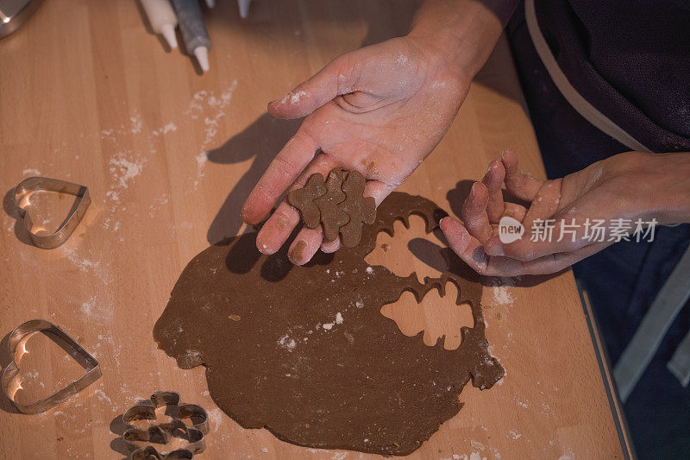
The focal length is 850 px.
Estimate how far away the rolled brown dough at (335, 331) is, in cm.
61.3
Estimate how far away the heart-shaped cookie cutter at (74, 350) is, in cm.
59.9
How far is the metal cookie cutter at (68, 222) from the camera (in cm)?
64.5
